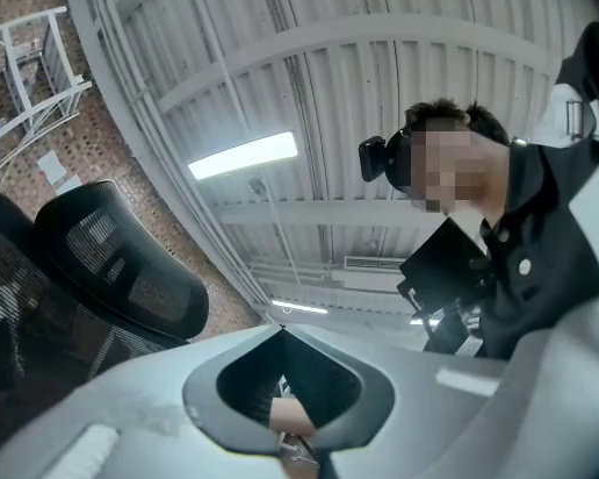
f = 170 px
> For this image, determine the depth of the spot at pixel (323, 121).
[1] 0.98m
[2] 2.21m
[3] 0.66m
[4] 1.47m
[4] 1.47m
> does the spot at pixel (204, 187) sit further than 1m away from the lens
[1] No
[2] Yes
[2] Yes
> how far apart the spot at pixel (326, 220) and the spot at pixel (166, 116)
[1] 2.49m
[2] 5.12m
[1] 2.49m
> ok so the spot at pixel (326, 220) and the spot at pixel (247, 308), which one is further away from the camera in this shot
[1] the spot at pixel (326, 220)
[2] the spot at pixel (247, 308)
[2] the spot at pixel (247, 308)
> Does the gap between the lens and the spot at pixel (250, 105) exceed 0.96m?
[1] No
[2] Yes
[2] Yes
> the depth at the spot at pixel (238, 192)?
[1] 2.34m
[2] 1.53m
[1] 2.34m
